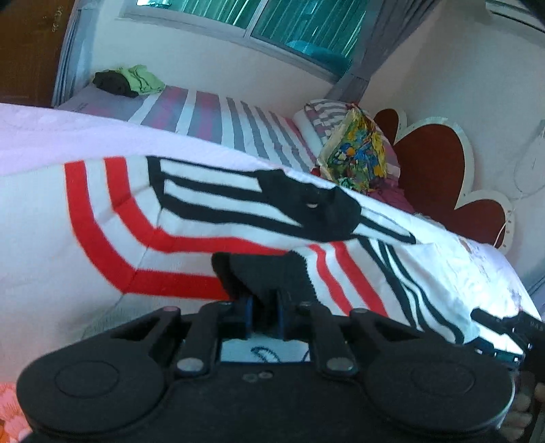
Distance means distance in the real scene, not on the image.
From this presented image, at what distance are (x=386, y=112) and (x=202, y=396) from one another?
203.9 cm

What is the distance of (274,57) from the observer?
53.74 inches

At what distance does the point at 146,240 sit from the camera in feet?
0.529

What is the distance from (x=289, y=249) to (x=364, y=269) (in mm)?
83

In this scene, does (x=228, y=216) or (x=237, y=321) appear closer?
(x=237, y=321)

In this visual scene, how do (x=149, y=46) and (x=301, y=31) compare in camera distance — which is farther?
(x=301, y=31)

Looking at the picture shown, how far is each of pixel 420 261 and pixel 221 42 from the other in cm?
161.1

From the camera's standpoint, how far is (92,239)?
0.140 metres

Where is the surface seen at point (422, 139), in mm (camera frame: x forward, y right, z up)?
(1318, 970, 592)

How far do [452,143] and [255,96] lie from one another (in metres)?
1.289

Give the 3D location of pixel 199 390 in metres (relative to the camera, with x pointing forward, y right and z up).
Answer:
(0.051, -0.017, -0.038)

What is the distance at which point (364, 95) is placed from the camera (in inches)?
63.18

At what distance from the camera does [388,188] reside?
1287 mm

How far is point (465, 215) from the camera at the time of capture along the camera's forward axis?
102.7 centimetres

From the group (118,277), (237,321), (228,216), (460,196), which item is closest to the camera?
(237,321)

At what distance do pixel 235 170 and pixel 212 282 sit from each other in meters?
0.152

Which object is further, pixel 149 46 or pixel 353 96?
pixel 353 96

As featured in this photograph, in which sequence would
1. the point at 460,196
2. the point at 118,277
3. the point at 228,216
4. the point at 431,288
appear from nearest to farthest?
the point at 118,277, the point at 228,216, the point at 431,288, the point at 460,196

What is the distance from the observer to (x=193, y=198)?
21.4 centimetres

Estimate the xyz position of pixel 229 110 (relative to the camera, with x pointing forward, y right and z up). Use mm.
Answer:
(1293, -229, 686)

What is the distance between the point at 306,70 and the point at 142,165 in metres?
1.685

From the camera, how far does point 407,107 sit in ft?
4.922

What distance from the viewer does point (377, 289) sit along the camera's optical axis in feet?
0.750
